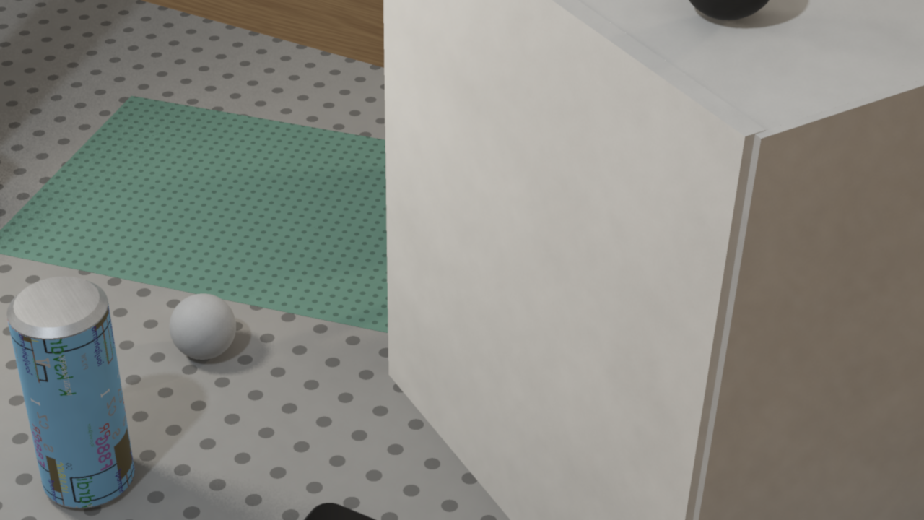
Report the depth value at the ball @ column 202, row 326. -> The ball @ column 202, row 326 sits about 0.920 metres away.
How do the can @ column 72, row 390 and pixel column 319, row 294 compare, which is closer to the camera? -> Should be the can @ column 72, row 390.
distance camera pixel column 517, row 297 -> Roughly 0.747 metres.
